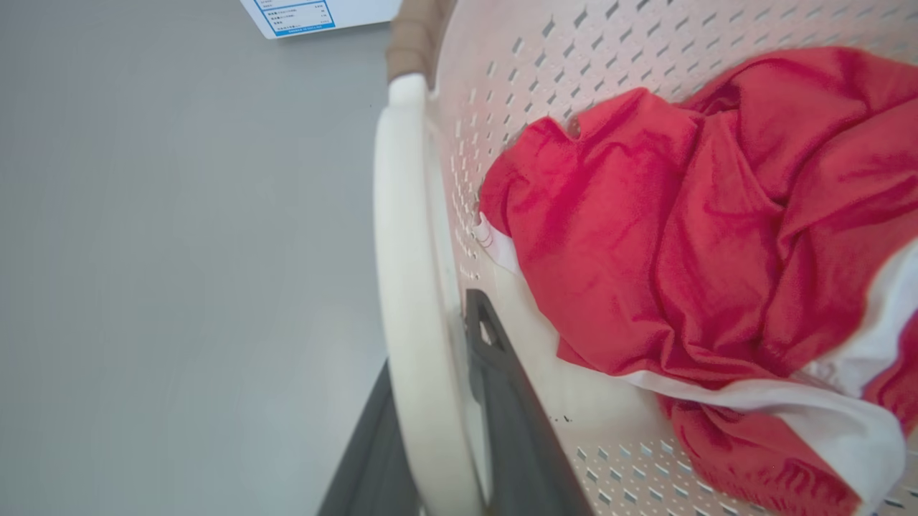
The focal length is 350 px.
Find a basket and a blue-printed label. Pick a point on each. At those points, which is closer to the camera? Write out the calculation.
Basket: pixel (502, 63), depth: about 12.7 cm
Blue-printed label: pixel (295, 24), depth: about 21.5 cm
Depths: 12.7 < 21.5
Answer: basket
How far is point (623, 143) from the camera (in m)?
0.181
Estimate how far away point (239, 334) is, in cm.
22.6
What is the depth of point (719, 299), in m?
0.158
